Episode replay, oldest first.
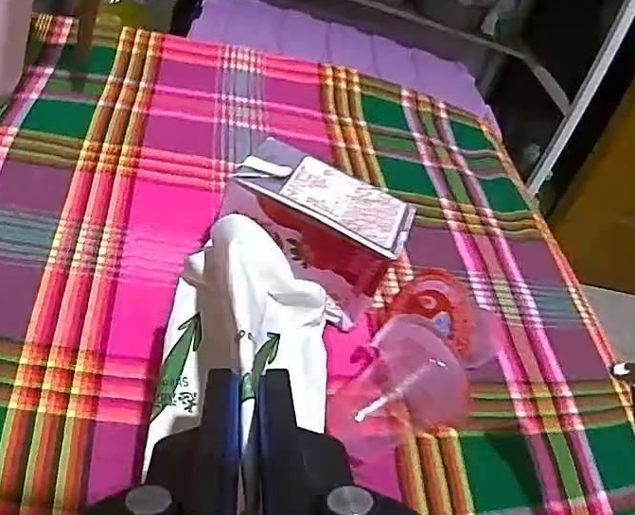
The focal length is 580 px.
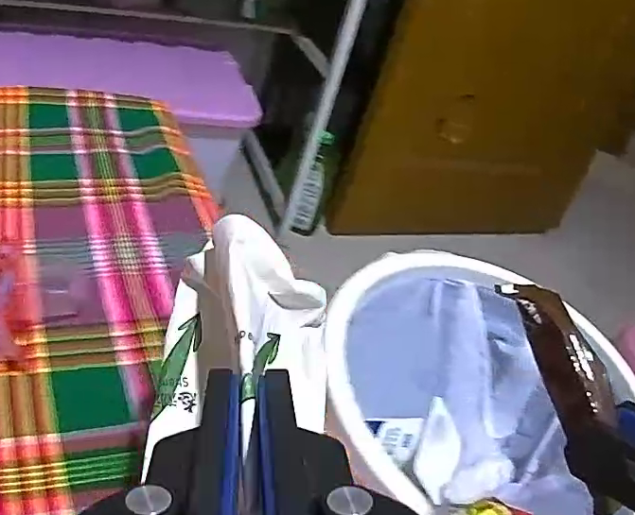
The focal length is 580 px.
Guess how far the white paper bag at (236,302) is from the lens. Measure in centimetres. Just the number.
13.2
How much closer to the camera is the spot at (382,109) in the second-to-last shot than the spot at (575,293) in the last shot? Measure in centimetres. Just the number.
109.2
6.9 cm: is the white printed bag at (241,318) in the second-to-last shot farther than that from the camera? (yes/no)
yes
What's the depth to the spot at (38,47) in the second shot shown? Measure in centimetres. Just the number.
95.2
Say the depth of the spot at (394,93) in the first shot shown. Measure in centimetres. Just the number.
42.6
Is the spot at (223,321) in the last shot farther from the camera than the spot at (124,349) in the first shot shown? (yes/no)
no
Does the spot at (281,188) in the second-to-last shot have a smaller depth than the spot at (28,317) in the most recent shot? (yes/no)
yes
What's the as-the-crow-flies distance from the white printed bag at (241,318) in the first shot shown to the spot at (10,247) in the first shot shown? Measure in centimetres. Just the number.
14.3
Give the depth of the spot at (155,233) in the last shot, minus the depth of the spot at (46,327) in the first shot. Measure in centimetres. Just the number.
15.3
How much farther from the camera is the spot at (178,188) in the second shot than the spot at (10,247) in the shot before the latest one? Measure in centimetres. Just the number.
17.9
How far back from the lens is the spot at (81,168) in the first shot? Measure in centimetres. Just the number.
26.9
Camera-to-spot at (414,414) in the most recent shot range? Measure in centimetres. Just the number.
45.0
